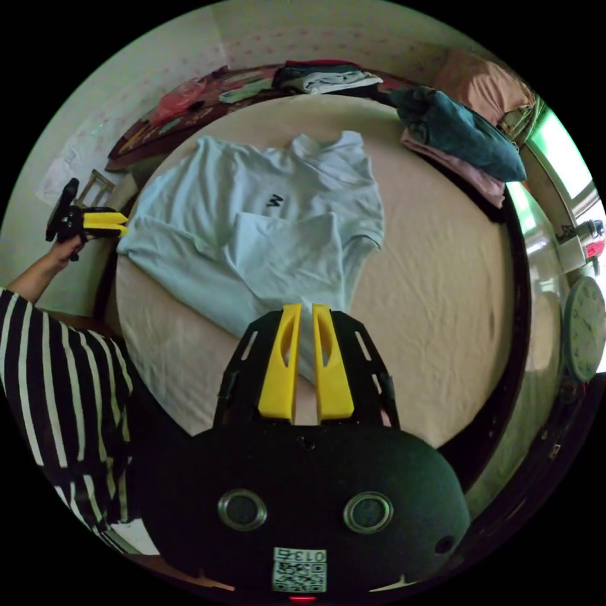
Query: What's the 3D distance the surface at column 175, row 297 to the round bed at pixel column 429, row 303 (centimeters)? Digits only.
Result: 38.6
